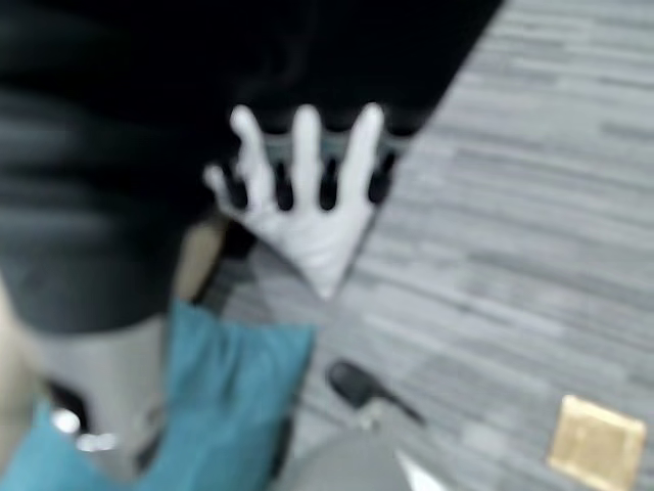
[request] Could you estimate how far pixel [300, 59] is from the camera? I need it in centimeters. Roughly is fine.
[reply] roughly 6 centimeters
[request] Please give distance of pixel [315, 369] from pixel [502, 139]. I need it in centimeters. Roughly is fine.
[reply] roughly 62 centimeters
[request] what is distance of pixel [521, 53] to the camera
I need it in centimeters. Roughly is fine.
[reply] roughly 74 centimeters
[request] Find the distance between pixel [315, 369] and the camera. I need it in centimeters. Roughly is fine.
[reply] roughly 63 centimeters
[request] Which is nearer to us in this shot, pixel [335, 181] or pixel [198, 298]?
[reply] pixel [335, 181]
